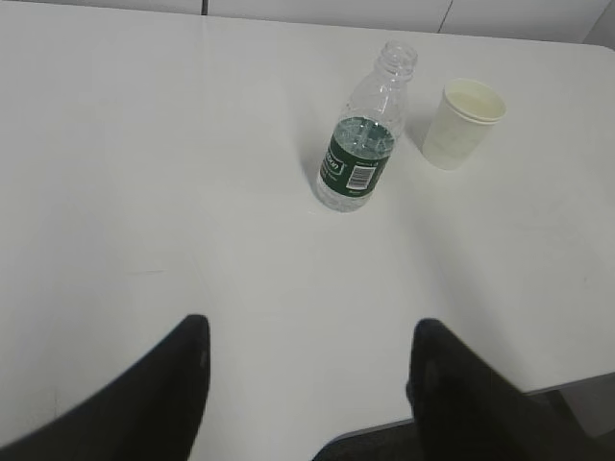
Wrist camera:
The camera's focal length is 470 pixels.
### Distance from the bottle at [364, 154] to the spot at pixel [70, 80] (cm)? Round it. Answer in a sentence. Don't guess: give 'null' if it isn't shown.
It comes to 35 cm.

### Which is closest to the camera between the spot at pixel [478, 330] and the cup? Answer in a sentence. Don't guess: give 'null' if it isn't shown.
Pretty sure it's the spot at pixel [478, 330].

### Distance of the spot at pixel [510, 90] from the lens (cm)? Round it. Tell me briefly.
Around 74 cm.

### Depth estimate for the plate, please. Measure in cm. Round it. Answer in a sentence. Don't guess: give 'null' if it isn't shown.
null

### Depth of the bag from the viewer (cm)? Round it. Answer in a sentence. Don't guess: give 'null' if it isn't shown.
null

